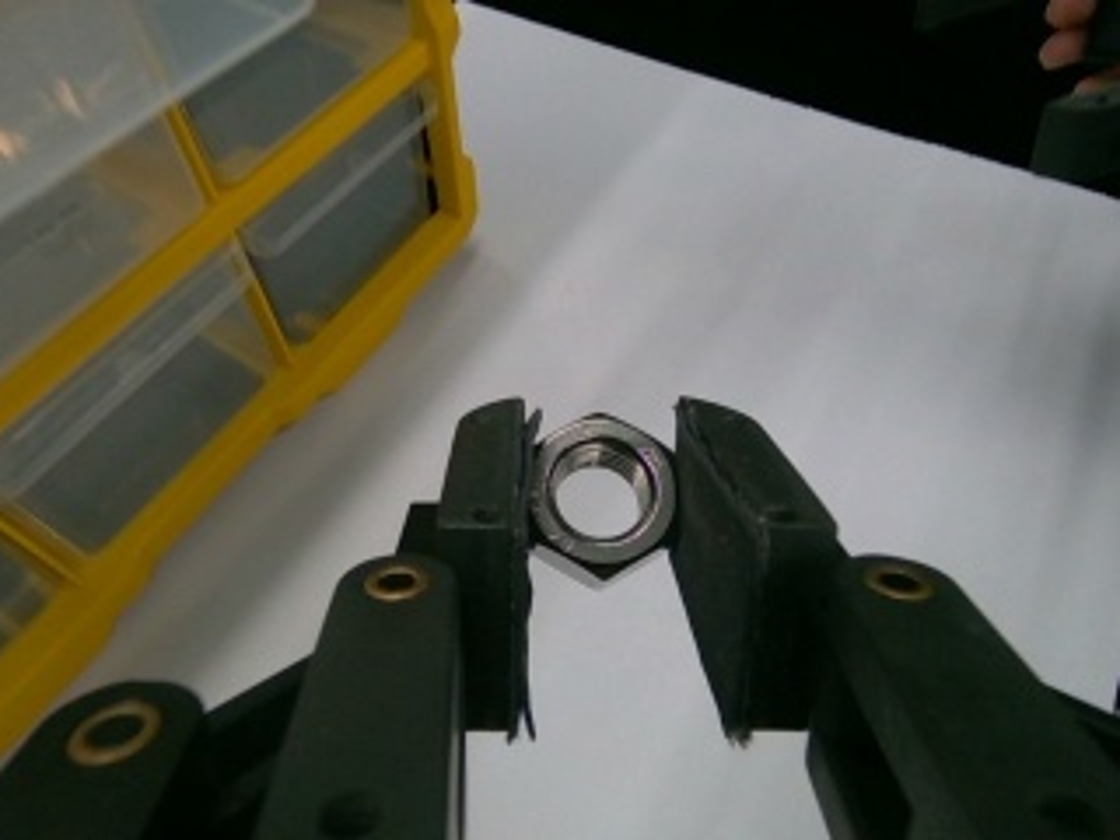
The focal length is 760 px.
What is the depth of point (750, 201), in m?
0.43
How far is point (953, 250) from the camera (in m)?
0.40
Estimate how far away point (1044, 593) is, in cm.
29.7
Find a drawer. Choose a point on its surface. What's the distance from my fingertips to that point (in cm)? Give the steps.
Where the fingertips would meet: at (592, 463), depth ≈ 11.2 cm
Drawer: at (71, 474), depth ≈ 26.3 cm
Ahead = object depth - fingertip depth = 26.3 - 11.2 = 15.1 cm
Right of the fingertips ≈ -16.7 cm
Down from the fingertips ≈ 1.3 cm
Total distance = sqrt(ahead^2 + right^2 + down^2) = sqrt(15.1^2 + (-16.7)^2 + 1.3^2) = 22.6 cm
